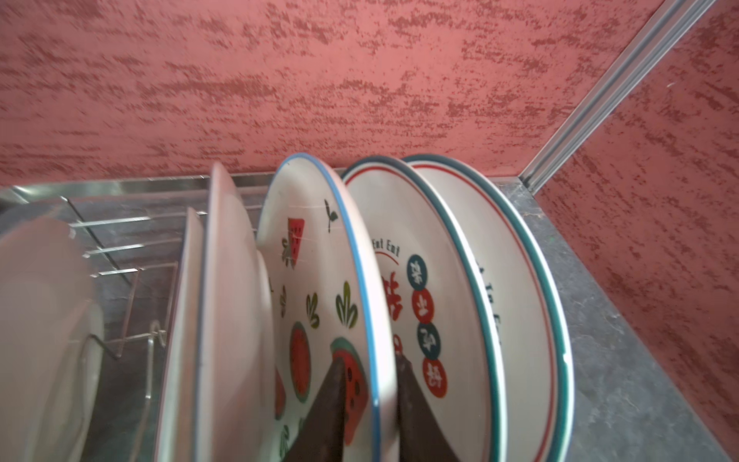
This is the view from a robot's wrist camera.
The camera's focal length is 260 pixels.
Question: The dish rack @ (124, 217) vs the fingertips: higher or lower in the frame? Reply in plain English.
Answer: The dish rack @ (124, 217) is higher in the frame.

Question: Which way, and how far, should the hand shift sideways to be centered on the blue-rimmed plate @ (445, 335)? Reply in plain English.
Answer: The side offset from the fingertips to the blue-rimmed plate @ (445, 335) works out to 1.5 inches right.

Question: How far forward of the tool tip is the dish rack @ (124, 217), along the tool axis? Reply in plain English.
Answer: Depth-wise, along the approach, the dish rack @ (124, 217) lies in front of the fingers by 8.3 inches.

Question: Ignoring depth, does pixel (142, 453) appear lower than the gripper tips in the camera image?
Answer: Yes.

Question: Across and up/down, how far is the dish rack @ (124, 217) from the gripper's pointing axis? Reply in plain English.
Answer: Aligning the claw with the dish rack @ (124, 217) in the end effector's frame takes 10.7 inches left and 1.6 inches down.

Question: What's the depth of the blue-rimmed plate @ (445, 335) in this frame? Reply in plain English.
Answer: The blue-rimmed plate @ (445, 335) sits 4.7 inches from the camera.

